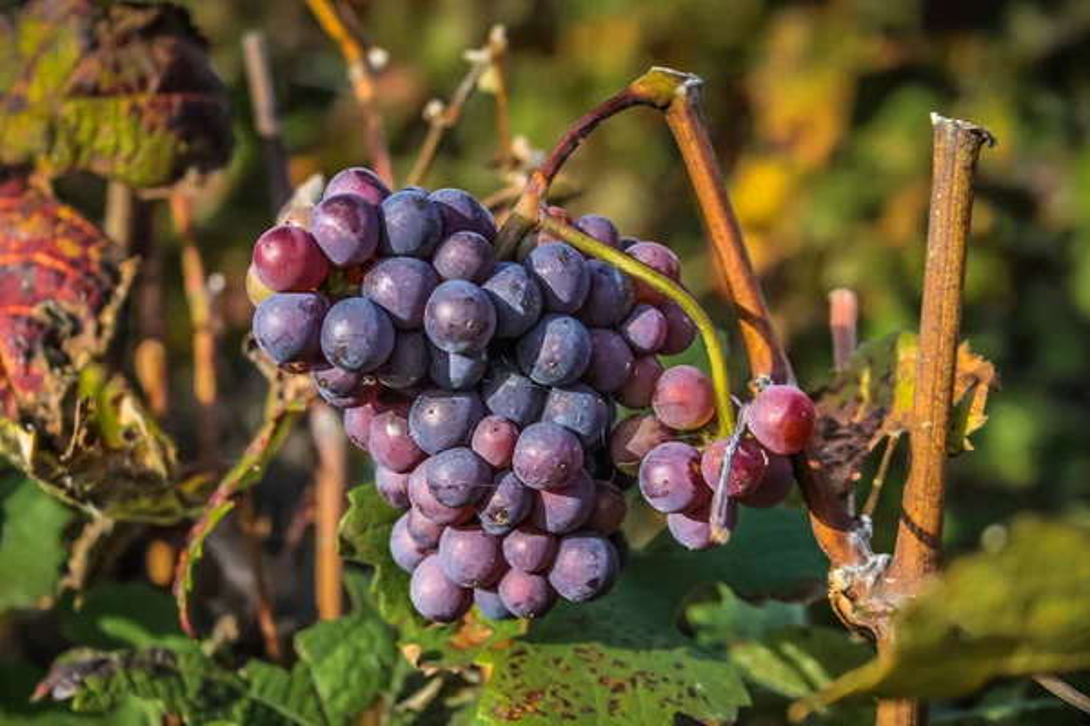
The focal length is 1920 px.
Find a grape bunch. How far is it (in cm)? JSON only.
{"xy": [498, 392], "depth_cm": 40.8}
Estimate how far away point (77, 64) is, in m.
0.52
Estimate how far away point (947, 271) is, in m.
0.40
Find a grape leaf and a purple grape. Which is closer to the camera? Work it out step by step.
Grape leaf: pixel (891, 402), depth ≈ 47.6 cm
Purple grape: pixel (554, 351), depth ≈ 39.7 cm
Comparison: 39.7 < 47.6
Closer: purple grape
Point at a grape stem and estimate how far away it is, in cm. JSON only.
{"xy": [665, 291], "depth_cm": 40.2}
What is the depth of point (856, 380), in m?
0.49
